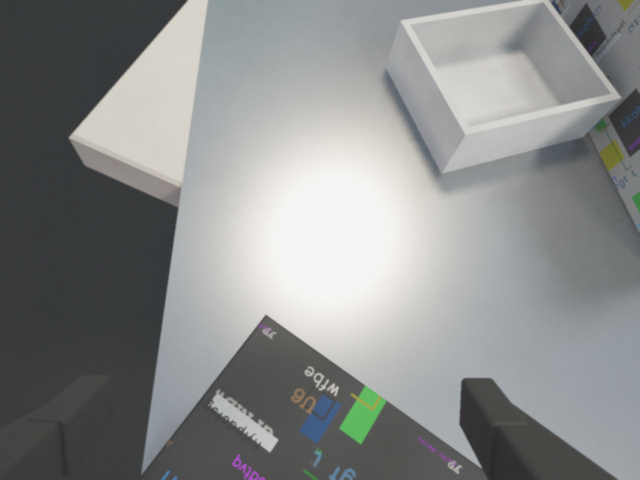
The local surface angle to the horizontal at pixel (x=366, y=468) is 0 degrees.
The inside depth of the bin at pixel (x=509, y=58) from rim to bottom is 3.0 cm.
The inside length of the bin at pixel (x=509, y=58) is 8.8 cm.
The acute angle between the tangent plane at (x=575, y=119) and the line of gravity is 0 degrees.
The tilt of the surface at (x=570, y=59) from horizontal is 90 degrees.
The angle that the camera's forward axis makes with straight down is 26 degrees.
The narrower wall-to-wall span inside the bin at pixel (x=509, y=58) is 7.1 cm.
